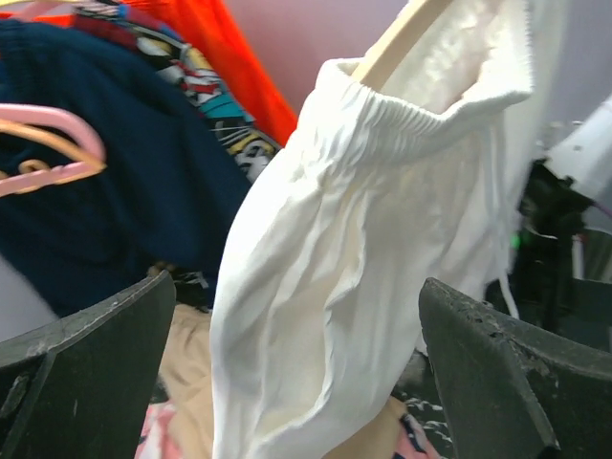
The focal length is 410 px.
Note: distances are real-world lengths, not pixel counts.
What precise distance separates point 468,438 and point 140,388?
0.091 metres

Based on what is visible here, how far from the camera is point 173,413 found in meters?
0.575

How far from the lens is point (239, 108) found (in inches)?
21.25

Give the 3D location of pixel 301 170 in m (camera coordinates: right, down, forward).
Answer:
(-0.002, -0.022, 0.157)

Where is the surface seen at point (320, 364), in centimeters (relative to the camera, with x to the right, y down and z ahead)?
(0.7, 6.0, 18.3)

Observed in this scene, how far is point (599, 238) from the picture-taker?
0.596 meters

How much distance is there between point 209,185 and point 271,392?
1.441 ft

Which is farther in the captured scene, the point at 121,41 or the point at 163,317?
the point at 121,41

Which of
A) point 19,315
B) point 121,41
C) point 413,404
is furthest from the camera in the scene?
point 19,315

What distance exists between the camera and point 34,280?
699 millimetres

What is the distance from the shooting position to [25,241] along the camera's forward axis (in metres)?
0.657

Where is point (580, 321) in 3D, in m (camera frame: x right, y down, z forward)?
(0.353, 0.119, 0.530)

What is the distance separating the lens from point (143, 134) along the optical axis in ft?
1.635

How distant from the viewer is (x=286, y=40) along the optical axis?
0.799 meters

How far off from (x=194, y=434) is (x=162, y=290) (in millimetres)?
458

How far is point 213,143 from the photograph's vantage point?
0.537 m

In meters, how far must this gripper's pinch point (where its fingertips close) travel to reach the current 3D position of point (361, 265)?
0.041

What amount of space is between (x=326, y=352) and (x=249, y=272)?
0.190ft

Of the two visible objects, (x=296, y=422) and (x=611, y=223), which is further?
(x=611, y=223)

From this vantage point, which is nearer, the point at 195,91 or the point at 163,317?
the point at 163,317

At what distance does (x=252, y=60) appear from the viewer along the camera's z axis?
23.80 inches

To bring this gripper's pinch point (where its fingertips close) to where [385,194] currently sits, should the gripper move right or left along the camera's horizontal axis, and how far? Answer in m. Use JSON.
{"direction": "right", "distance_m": 0.040}

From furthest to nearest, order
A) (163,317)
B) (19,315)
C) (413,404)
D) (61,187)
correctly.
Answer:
(19,315)
(61,187)
(413,404)
(163,317)

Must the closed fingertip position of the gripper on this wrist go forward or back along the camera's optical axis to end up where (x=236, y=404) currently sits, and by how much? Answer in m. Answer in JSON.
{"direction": "forward", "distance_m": 0.023}

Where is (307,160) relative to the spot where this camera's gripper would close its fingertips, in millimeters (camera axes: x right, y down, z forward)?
(5, -45, 6)

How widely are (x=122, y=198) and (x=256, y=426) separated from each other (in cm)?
49.4

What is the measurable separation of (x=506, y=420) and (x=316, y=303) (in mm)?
96
